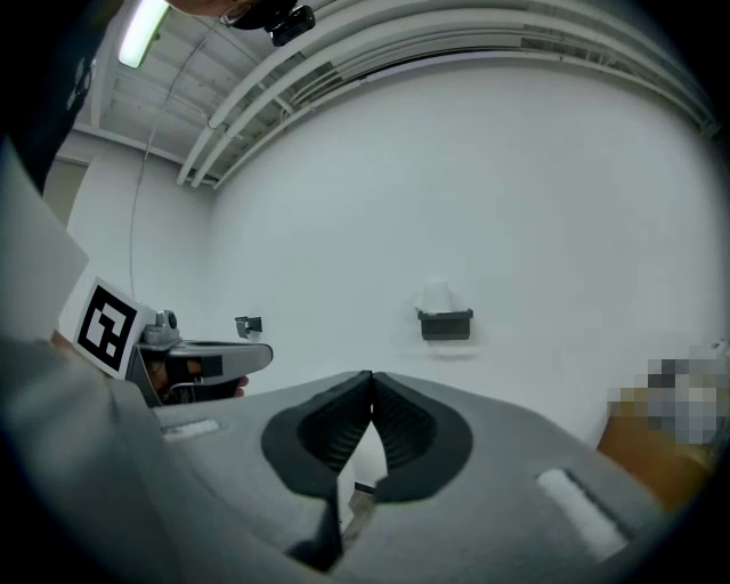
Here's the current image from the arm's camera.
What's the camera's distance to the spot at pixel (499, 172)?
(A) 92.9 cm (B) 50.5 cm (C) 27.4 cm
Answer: B
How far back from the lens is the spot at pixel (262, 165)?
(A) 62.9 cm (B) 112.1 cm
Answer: B
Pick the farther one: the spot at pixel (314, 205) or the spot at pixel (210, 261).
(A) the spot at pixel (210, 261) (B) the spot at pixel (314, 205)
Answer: A
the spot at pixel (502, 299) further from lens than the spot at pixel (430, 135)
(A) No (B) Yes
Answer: A
